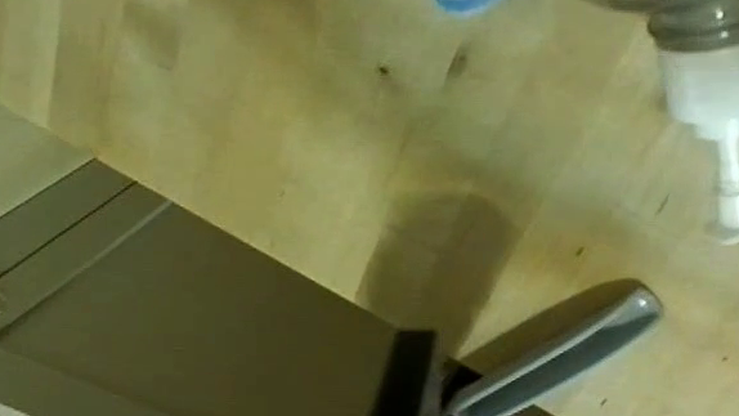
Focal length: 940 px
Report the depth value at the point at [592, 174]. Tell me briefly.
It's roughly 31.1 cm from the lens.

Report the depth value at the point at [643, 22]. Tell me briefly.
It's roughly 28.2 cm from the lens.

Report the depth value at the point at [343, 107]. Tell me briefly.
It's roughly 34.3 cm from the lens.

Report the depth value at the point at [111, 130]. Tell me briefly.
It's roughly 39.4 cm from the lens.

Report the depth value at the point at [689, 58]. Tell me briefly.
It's roughly 22.1 cm from the lens.

